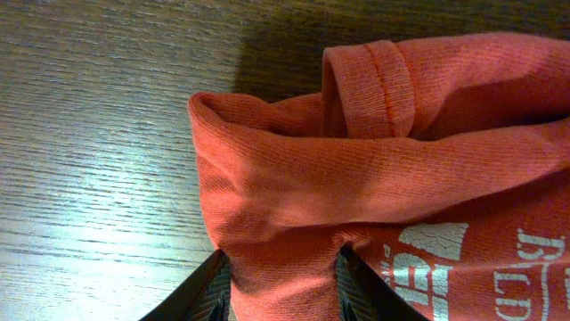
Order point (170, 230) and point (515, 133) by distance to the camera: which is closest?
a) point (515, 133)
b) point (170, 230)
a) point (515, 133)
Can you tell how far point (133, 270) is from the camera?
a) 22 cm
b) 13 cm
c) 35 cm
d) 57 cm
b) 13 cm
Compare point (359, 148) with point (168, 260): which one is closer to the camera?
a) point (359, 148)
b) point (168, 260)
a) point (359, 148)
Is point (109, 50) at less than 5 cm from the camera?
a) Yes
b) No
b) No
